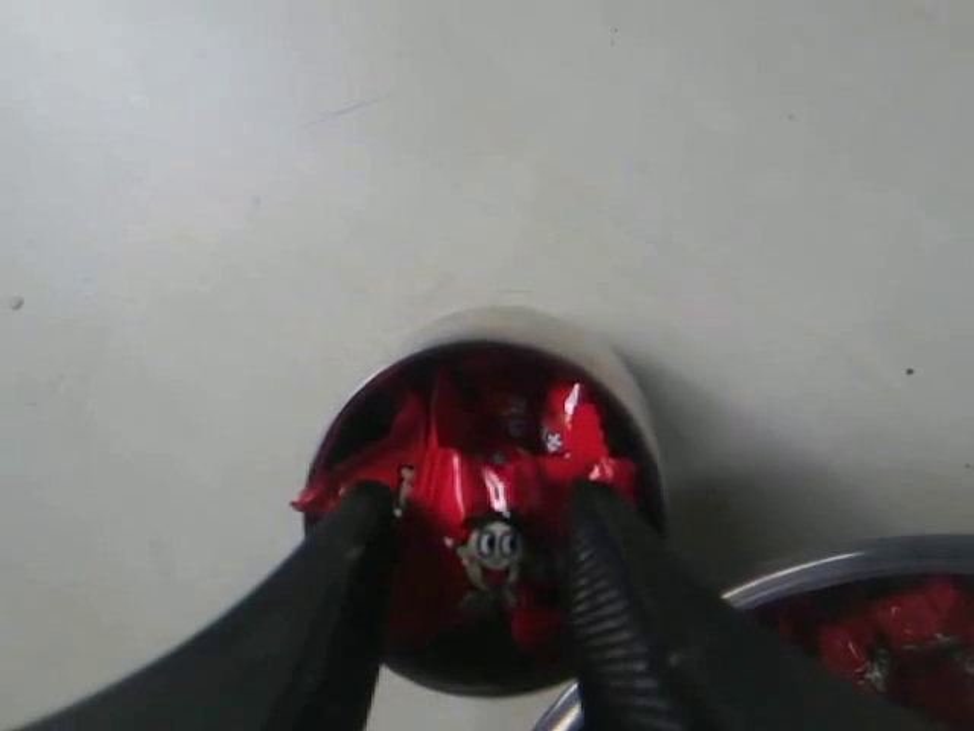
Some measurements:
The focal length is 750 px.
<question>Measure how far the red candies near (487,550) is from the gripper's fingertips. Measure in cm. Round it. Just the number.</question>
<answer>1</answer>
